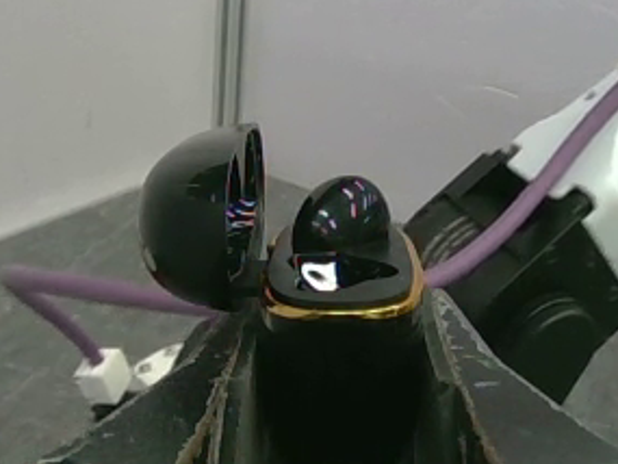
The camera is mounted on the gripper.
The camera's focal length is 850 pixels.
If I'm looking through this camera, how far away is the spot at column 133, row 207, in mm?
945 millimeters
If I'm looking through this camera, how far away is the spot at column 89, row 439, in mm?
90 millimeters
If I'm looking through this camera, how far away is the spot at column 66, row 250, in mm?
845 millimeters
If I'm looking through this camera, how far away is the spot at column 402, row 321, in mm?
116 millimeters
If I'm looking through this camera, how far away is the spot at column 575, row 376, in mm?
294 millimeters
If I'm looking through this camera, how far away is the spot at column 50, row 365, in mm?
678 millimeters
